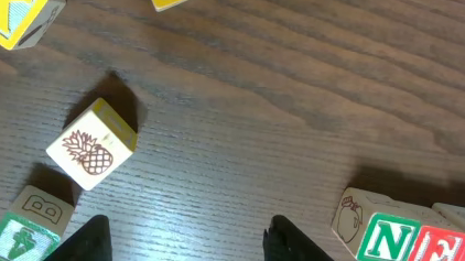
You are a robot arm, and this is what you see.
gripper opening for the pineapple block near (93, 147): 3.8 cm
